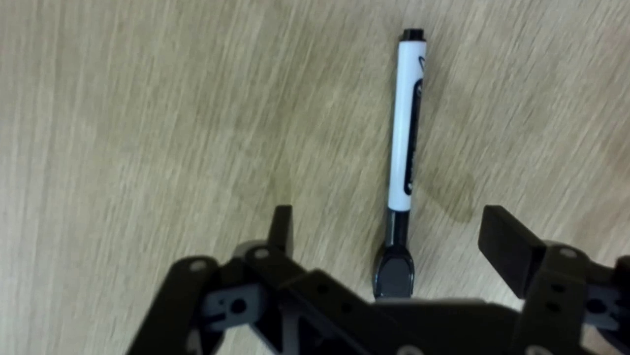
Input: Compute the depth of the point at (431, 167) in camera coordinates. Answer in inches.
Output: It's roughly 6.4 in from the lens.
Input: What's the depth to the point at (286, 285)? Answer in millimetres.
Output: The point at (286, 285) sits about 93 mm away.
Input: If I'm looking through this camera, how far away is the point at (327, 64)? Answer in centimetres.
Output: Approximately 15.0 cm.
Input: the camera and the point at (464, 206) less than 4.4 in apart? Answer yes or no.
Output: No.
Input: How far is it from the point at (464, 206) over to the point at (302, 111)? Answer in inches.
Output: They're about 3.4 in apart.
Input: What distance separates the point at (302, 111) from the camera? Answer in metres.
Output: The camera is 0.155 m from the point at (302, 111).
